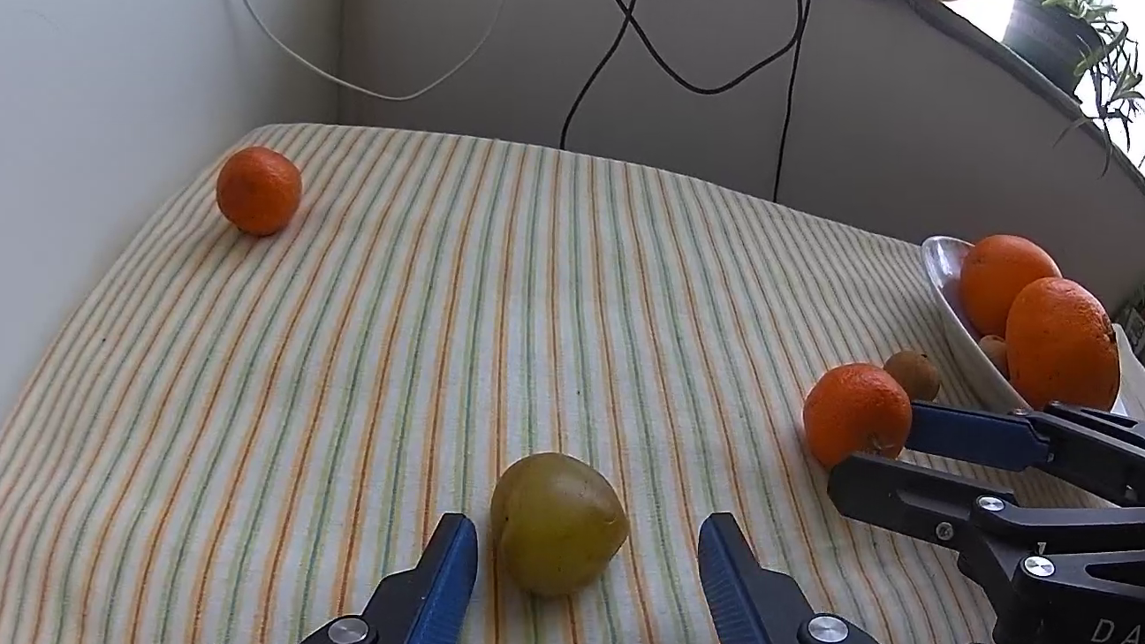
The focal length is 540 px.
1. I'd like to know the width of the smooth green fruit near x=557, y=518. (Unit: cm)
Just about 3.1 centimetres.
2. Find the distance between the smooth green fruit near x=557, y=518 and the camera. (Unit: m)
Depth: 0.114 metres.
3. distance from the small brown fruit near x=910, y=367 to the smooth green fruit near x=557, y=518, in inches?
Around 6.2 inches.
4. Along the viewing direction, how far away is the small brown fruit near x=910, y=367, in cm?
19.0 centimetres from the camera.
